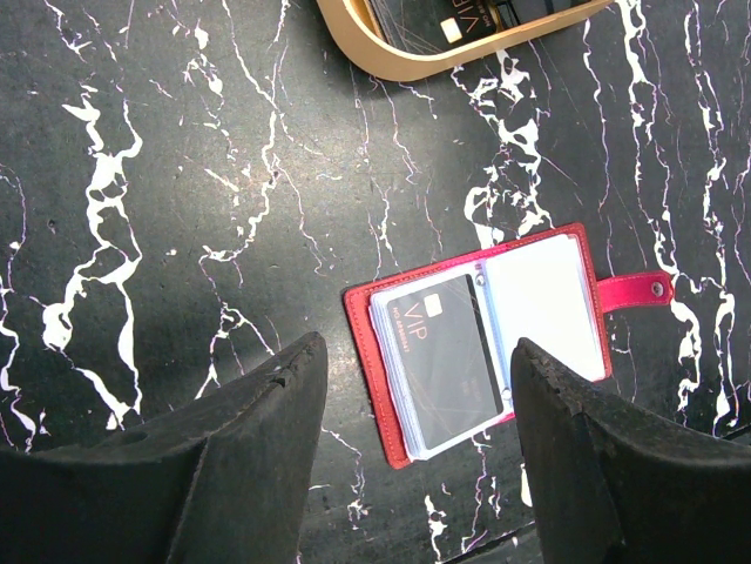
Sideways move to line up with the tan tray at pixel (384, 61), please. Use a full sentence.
The lateral shift required before the jaws line up with the tan tray at pixel (384, 61) is 0.7 in to the left.
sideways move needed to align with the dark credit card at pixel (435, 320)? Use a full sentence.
Compared with the fingertips, the dark credit card at pixel (435, 320) sits off to the side by 0.3 in to the right.
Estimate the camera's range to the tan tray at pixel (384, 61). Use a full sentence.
The image puts the tan tray at pixel (384, 61) at a depth of 9.5 in.
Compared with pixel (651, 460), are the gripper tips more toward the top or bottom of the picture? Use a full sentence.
The gripper tips are nearer the top of the picture than pixel (651, 460).
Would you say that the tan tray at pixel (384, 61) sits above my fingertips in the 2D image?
Yes.
